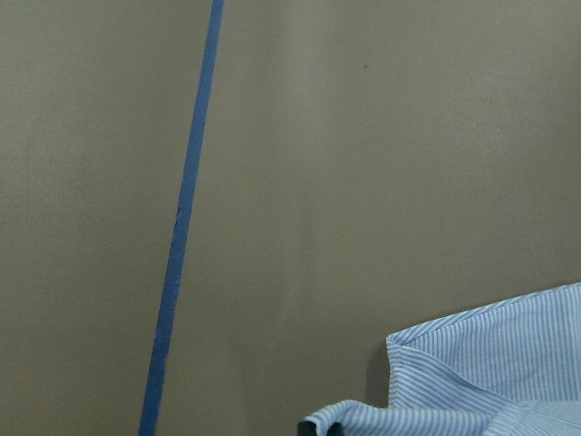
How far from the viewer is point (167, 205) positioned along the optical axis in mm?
283

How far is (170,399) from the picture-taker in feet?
0.79

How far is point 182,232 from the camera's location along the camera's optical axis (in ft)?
0.91

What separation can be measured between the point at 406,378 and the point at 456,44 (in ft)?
0.80

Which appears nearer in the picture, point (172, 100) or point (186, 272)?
point (186, 272)

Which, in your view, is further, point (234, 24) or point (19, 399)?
point (234, 24)

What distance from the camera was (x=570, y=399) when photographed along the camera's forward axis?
0.23 m

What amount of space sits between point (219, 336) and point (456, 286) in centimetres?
14.5

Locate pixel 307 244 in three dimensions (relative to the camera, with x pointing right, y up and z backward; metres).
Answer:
(0.010, -0.015, -0.269)

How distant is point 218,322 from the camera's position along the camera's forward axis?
0.834ft

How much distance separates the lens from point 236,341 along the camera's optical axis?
0.25 m

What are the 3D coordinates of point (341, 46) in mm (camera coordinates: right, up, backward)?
(39, 133, -323)

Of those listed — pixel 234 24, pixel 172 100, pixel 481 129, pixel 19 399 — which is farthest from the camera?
pixel 234 24

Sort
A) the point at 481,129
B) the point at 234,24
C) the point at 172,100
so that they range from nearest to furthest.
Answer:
the point at 481,129 < the point at 172,100 < the point at 234,24

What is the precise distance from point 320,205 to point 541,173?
14.8 centimetres

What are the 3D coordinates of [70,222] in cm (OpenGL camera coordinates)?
(-14.8, -0.2, -28.2)

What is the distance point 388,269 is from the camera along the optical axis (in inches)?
10.26

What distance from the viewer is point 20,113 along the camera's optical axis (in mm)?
316

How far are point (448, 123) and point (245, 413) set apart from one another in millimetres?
229

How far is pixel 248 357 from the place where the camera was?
246mm

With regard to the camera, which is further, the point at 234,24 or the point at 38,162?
the point at 234,24

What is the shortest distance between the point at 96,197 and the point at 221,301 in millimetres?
115

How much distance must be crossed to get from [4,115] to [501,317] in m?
0.37
